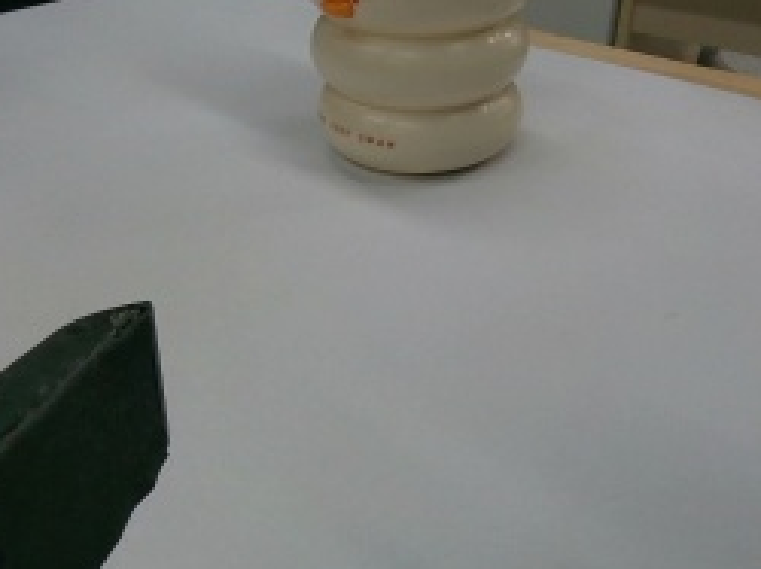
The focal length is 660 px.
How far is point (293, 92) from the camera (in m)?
0.405
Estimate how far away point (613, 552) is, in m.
0.162
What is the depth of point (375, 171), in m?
0.320
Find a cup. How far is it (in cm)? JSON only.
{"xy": [418, 38], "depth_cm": 27.6}
